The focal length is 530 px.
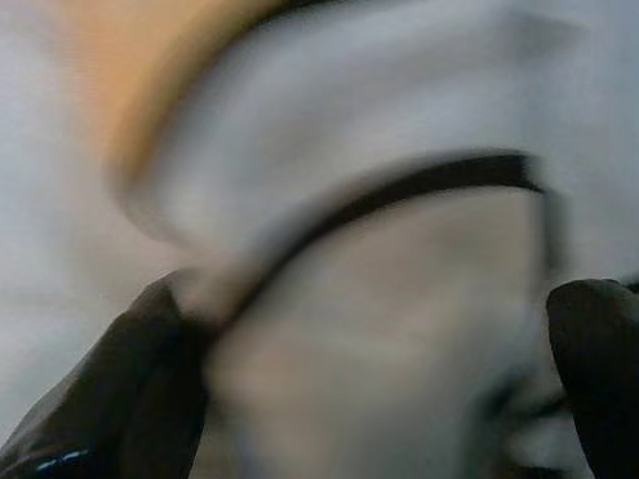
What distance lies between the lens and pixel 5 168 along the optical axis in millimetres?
91

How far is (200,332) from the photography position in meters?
0.087

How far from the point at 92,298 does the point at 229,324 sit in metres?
0.025

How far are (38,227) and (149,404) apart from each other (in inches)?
1.66

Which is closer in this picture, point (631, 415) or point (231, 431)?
point (631, 415)

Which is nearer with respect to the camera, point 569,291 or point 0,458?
point 0,458

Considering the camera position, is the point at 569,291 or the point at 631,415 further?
the point at 569,291

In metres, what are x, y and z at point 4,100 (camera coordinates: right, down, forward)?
(-0.051, -0.022, 0.088)

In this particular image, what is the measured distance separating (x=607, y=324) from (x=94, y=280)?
8.5cm

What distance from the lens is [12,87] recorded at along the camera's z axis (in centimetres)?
8.7

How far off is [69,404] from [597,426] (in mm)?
75

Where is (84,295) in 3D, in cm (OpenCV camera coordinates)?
(-4.1, 1.0, 9.4)

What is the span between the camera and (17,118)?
0.291 ft

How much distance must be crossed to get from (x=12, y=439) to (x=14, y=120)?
0.170ft

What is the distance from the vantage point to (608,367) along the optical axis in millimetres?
75

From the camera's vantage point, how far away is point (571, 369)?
0.087 metres

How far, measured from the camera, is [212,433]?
9.0cm

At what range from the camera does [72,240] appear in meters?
0.093

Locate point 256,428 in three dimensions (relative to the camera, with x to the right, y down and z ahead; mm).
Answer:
(-11, 33, 91)

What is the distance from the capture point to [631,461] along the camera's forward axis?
6.8 cm
